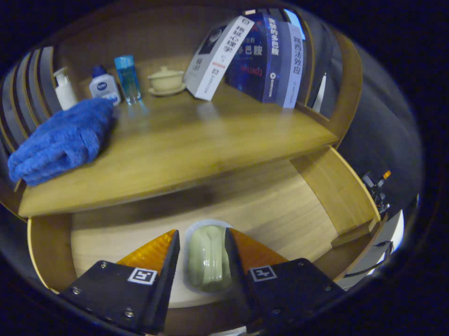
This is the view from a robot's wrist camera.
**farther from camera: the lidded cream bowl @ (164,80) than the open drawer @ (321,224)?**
yes

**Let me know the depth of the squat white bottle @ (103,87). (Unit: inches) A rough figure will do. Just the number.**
8

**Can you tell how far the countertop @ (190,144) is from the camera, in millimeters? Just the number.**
166

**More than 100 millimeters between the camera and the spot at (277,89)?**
yes

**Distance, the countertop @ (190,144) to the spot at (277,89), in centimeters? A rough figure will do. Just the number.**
23

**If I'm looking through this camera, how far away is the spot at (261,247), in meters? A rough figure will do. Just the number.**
0.10

